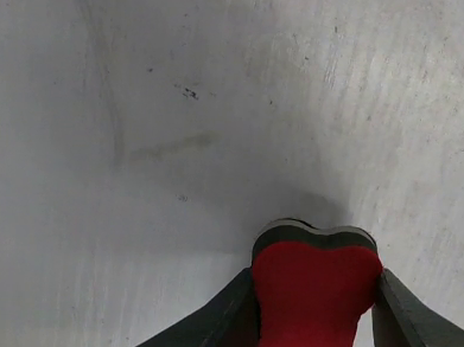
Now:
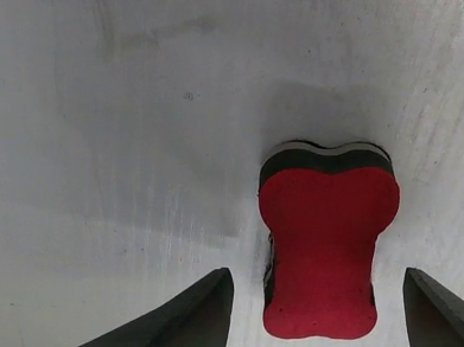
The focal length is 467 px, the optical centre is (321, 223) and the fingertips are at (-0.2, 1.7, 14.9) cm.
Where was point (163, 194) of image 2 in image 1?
[152, 285]
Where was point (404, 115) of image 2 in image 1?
[362, 207]
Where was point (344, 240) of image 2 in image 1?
[327, 317]
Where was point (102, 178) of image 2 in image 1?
[97, 271]
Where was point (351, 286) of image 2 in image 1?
out of view
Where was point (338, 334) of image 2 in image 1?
out of view
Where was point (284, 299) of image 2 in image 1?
out of view
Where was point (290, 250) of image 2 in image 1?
[274, 324]
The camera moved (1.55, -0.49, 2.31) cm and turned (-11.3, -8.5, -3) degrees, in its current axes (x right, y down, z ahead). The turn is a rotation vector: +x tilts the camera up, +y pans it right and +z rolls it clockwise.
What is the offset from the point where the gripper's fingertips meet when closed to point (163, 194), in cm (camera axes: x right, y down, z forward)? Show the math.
In image 1: (152, 285)
Lens distortion: small
Corrected for the turn = (152, 285) rotated by (11.3, 8.5, 3) degrees = (227, 185)
Disparity in x = 227 − 163 = 64 px
Pixels from centre = 227 − 321 = -94 px
Depth = (focal length × move right − pixels from centre × move ahead) / disparity = (467 × 1.55 − (-94) × 2.31) / 64 = (723.85 − (-217.14)) / 64 = 940.99 / 64 = 14.7 cm
Right of the camera = (x − centre x) × depth / focal length = (163 − 321) × 14.7 / 467 = -5.0 cm
Down from the camera = (y − centre y) × depth / focal length = (194 − 223) × 14.7 / 467 = -0.9 cm
From the fingertips = (right, down, depth) − fingertips = (-5.0, -0.9, 14.7) − (-0.2, 1.7, 14.9) = (-4.8, -2.6, -0.2) cm
Is that point where the fingertips would close? no
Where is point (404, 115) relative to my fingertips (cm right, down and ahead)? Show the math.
In image 1: (362, 207)
Lens distortion: small
Corrected for the turn = (362, 207) rotated by (11.3, 8.5, 3) degrees = (439, 115)
Disparity in x = 439 − 404 = 35 px
Pixels from centre = 439 − 321 = 118 px
Depth = (focal length × move right − pixels from centre × move ahead) / disparity = (467 × 1.55 − 118 × 2.31) / 35 = (723.85 − 272.58) / 35 = 451.27 / 35 = 12.9 cm
Right of the camera = (x − centre x) × depth / focal length = (404 − 321) × 12.9 / 467 = 2.3 cm
Down from the camera = (y − centre y) × depth / focal length = (115 − 223) × 12.9 / 467 = -3.0 cm
From the fingertips = (right, down, depth) − fingertips = (2.3, -3.0, 12.9) − (-0.2, 1.7, 14.9) = (2.5, -4.7, -2.0) cm
Is that point where the fingertips would close? no
